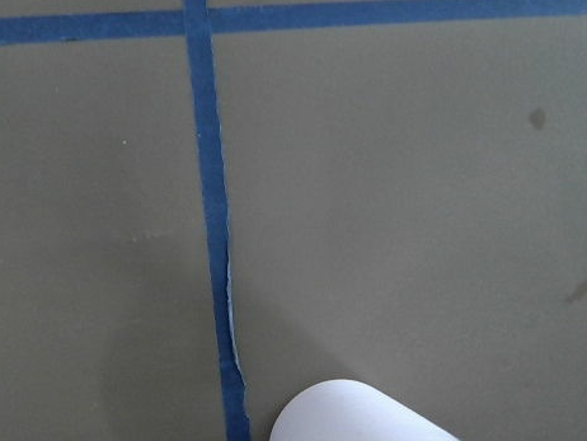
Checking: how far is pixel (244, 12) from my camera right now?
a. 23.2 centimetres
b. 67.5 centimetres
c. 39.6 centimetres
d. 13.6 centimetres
a
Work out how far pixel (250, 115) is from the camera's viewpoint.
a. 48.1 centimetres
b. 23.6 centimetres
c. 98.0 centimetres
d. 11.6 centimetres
b
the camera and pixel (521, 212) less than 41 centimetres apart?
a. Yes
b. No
a
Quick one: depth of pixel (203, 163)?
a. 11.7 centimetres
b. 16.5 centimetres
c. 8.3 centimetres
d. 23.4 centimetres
d
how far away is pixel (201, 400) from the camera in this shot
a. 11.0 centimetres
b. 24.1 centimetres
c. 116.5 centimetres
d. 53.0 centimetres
b
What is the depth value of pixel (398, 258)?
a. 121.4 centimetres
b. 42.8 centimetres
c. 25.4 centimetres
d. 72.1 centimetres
c
